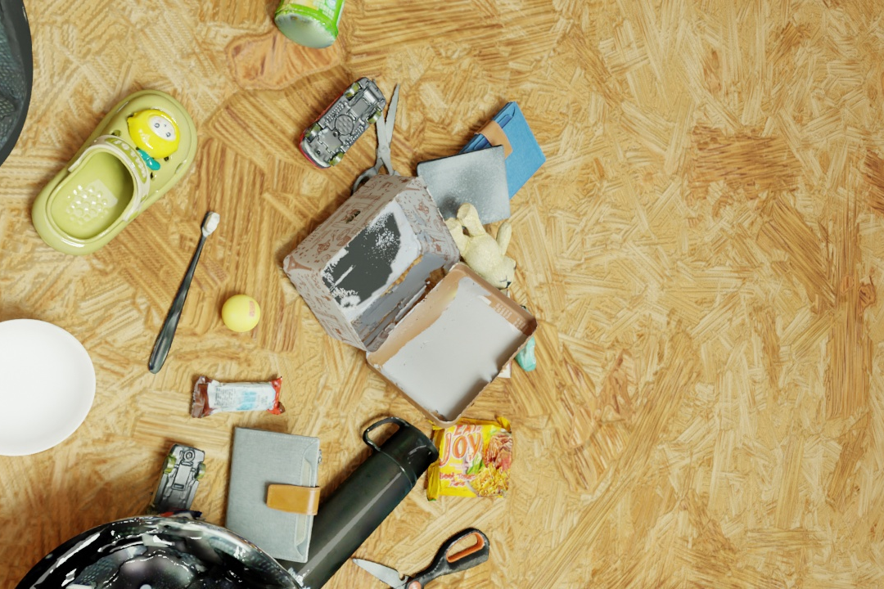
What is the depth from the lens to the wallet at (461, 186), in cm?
95.7
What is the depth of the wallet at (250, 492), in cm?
79.5
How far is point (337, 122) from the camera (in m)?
0.844
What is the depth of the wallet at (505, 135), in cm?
100.7
